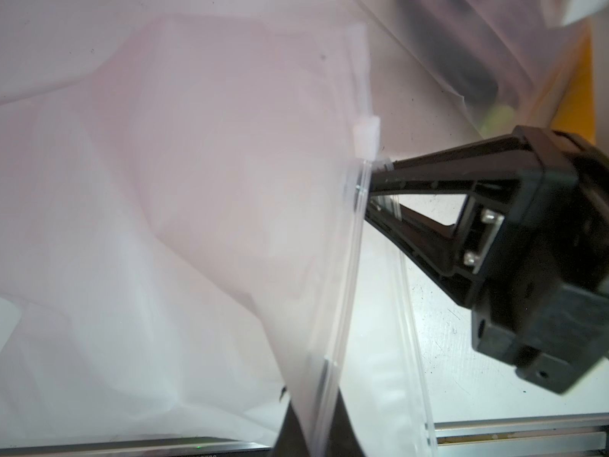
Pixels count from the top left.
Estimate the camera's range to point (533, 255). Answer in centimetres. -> around 9.3 centimetres
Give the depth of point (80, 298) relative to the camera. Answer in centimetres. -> around 23.9 centimetres
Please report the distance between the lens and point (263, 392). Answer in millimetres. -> around 257 millimetres
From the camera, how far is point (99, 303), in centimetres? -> around 24.0 centimetres
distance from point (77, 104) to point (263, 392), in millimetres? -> around 302 millimetres
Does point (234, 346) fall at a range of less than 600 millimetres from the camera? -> yes
